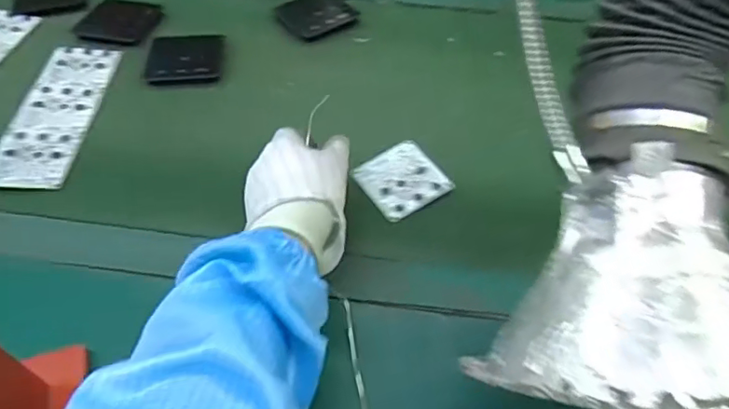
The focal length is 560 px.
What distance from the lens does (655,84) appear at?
0.879 feet

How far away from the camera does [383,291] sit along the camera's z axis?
1.706 feet

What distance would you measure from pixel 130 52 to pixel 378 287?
0.406m

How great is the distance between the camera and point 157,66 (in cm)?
62.9

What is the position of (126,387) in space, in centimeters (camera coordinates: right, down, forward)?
(-11.2, 8.6, 27.8)

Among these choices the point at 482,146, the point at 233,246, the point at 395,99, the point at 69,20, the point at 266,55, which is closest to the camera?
the point at 233,246

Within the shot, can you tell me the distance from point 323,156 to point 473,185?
0.498 feet

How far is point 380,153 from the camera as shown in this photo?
0.541 metres

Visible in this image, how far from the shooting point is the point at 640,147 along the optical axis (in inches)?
10.13

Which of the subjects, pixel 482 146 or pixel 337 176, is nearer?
pixel 337 176

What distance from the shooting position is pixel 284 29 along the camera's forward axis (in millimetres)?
687

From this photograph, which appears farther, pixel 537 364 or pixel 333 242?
pixel 333 242

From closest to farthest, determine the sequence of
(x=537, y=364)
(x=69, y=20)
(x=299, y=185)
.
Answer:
(x=537, y=364)
(x=299, y=185)
(x=69, y=20)

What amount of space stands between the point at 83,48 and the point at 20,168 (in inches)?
7.52

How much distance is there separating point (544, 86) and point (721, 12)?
9.9 cm

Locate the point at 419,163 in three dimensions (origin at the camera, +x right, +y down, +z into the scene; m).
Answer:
(0.052, -0.039, 0.527)

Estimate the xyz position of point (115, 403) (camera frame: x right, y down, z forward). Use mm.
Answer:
(-115, 93, 274)

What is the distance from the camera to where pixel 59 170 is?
0.547 metres

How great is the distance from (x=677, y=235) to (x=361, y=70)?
430mm

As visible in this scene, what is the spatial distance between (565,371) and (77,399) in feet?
0.727

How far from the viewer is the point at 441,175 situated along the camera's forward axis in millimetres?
515

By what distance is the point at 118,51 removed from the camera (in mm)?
667

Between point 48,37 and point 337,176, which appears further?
point 48,37
